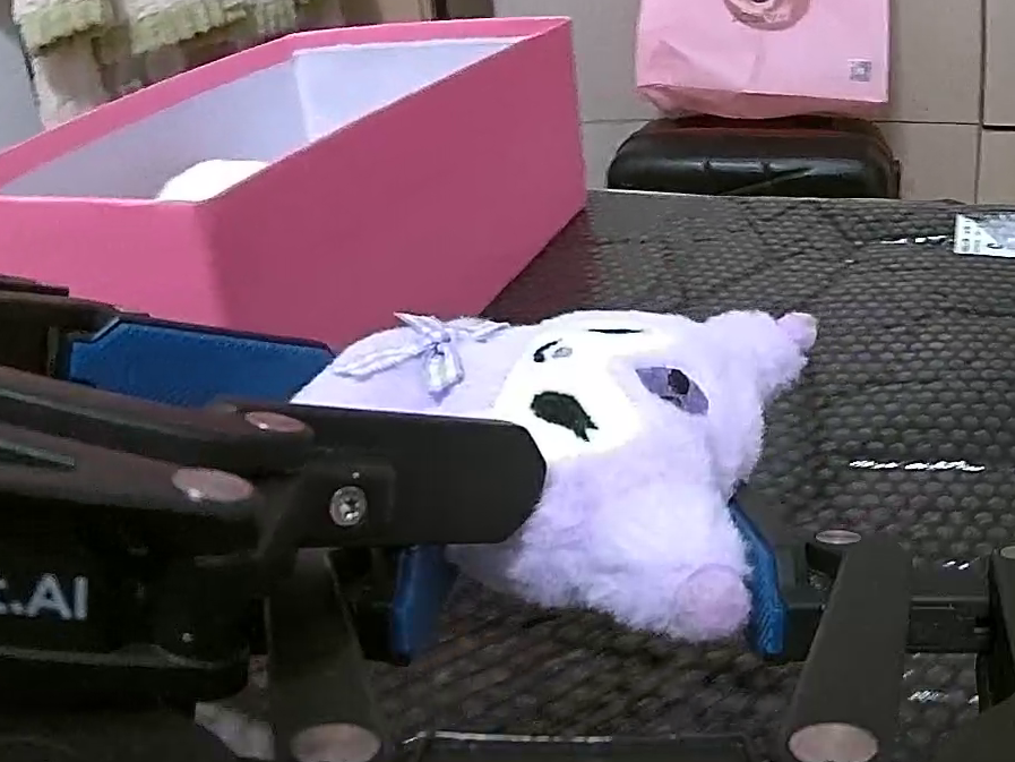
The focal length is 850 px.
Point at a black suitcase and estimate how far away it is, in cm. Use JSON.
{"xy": [753, 162], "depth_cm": 98.1}
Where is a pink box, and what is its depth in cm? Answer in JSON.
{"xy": [368, 230], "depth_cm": 29.3}
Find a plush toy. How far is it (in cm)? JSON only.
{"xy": [639, 445], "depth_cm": 12.9}
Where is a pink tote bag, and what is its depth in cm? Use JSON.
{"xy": [764, 3], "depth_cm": 97.7}
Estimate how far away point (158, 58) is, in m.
1.10
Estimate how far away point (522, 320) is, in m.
0.38
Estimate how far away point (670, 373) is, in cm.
14.9
